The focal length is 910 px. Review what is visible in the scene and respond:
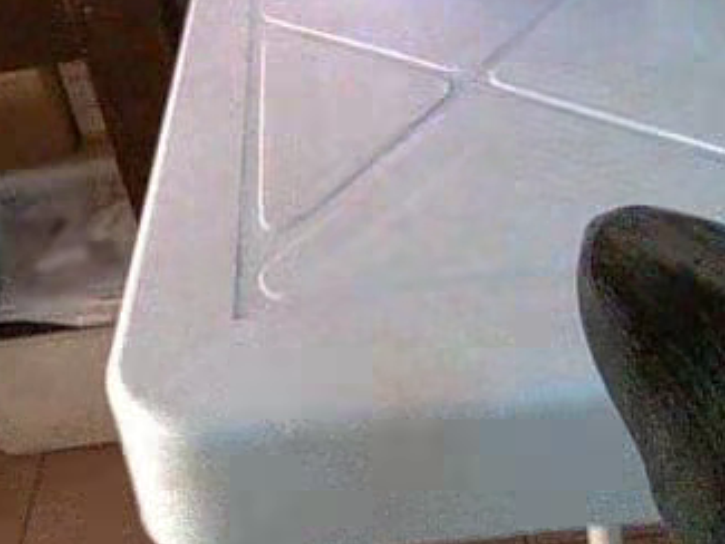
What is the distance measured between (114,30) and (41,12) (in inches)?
1.92

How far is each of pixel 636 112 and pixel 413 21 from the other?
9.7cm

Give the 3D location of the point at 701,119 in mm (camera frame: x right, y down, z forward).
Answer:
(85, -39, 239)

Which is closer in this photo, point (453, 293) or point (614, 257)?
point (614, 257)

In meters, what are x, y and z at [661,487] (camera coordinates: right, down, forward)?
(0.027, 0.020, 0.091)

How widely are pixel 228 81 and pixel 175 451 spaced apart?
0.494 feet

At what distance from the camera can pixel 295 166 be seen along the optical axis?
0.798ft

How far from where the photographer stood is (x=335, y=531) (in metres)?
0.186

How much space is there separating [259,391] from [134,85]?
0.456 meters

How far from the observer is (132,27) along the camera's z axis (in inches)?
21.96

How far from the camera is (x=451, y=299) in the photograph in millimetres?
193

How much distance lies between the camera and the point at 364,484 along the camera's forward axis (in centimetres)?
17.9

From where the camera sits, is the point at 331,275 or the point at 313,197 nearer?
the point at 331,275

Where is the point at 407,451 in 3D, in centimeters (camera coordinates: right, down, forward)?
(0.8, 3.3, 17.5)

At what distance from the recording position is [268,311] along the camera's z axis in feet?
0.645

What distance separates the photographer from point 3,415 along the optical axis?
1.067m

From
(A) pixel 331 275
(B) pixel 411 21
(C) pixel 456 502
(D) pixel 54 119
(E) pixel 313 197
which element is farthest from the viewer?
(D) pixel 54 119

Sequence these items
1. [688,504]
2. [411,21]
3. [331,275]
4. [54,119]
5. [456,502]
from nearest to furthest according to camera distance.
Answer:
[688,504]
[456,502]
[331,275]
[411,21]
[54,119]

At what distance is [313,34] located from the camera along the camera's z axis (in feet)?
1.028

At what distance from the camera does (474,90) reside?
0.266 meters

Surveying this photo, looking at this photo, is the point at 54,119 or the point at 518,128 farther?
the point at 54,119
